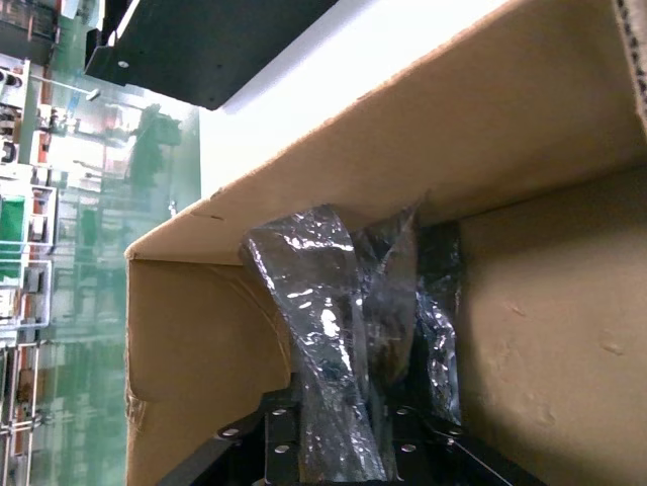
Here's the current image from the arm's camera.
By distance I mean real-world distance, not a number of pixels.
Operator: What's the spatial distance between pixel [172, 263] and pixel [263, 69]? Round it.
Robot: 11 inches
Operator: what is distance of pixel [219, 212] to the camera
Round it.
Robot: 8 inches
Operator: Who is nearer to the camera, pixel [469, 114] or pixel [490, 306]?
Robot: Pixel [469, 114]
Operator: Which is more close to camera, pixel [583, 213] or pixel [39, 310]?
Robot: Pixel [583, 213]
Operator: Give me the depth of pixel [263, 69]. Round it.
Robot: 19 inches
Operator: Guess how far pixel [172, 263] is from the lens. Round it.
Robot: 11 inches
